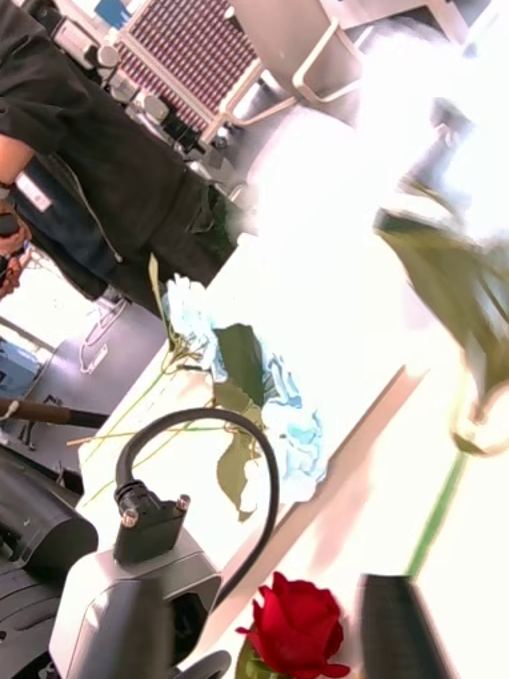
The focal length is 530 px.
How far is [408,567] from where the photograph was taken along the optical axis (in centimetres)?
41.0

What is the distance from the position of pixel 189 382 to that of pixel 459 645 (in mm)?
450

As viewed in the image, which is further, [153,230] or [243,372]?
[153,230]

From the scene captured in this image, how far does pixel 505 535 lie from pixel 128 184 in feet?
3.110

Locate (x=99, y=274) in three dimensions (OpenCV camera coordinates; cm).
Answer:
(-36.4, -15.2, 122.5)

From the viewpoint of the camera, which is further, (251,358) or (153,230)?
(153,230)

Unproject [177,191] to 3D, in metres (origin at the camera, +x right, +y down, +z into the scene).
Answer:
(-0.165, -0.321, 1.125)

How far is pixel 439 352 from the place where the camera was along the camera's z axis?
0.504m

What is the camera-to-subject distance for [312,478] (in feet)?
1.654

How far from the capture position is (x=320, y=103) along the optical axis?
1.594 metres

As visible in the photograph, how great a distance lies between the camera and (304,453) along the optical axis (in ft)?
1.624

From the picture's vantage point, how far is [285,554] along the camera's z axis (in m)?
0.509

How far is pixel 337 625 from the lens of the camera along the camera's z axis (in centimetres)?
40.9

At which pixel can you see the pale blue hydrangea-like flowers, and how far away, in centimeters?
[265,406], 48.3 centimeters

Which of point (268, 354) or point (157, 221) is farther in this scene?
point (157, 221)

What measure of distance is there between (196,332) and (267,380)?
0.115 metres

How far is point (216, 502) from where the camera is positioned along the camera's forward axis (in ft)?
2.009

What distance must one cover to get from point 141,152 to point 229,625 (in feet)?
2.930
